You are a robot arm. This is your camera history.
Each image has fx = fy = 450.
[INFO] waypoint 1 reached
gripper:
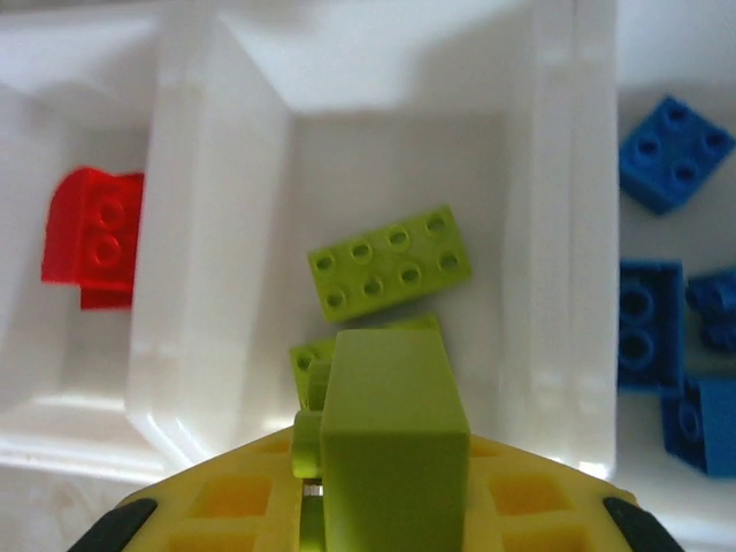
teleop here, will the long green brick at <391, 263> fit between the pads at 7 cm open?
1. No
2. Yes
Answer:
2.
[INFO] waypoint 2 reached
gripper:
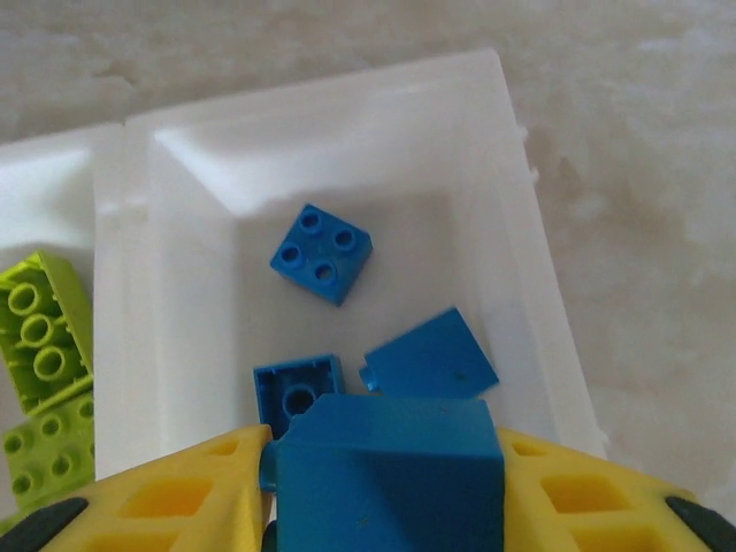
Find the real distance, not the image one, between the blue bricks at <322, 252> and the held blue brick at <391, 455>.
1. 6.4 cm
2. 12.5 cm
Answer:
2.
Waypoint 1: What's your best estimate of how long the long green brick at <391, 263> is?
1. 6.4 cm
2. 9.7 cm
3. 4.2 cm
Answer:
1.
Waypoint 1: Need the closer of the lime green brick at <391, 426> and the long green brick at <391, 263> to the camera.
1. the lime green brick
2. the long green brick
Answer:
1.
